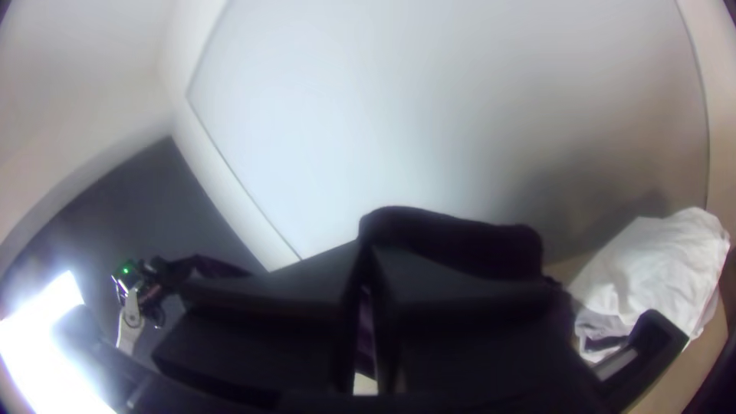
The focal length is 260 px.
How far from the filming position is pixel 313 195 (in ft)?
3.379

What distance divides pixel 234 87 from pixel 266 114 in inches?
8.22

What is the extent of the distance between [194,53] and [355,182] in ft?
3.244

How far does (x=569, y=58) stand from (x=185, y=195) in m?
2.047

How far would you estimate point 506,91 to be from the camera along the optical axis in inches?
20.76

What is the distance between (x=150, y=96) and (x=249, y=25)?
3.270 feet

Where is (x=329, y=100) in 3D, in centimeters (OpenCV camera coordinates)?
(-11.9, -22.7, 76.8)

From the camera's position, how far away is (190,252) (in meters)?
1.406

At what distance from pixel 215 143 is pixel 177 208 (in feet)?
2.136

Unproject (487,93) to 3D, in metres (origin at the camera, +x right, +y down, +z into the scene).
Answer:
(0.279, -0.192, 0.552)

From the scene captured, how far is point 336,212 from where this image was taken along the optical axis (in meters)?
1.019

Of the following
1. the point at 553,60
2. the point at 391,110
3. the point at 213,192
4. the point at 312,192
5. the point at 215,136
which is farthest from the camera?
the point at 213,192

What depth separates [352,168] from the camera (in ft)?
2.827

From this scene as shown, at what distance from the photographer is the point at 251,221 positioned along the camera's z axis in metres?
1.441

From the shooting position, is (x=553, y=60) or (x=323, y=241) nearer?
(x=553, y=60)

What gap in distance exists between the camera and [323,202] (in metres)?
1.022

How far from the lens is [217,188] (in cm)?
146.1

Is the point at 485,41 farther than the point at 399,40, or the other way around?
the point at 399,40

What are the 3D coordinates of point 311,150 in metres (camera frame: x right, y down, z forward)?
(-0.200, -0.088, 0.908)

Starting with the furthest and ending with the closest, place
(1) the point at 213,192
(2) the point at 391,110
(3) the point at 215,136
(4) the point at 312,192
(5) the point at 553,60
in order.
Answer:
(1) the point at 213,192 → (3) the point at 215,136 → (4) the point at 312,192 → (2) the point at 391,110 → (5) the point at 553,60

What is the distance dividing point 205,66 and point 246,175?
1.886ft

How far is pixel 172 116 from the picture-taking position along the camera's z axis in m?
1.290
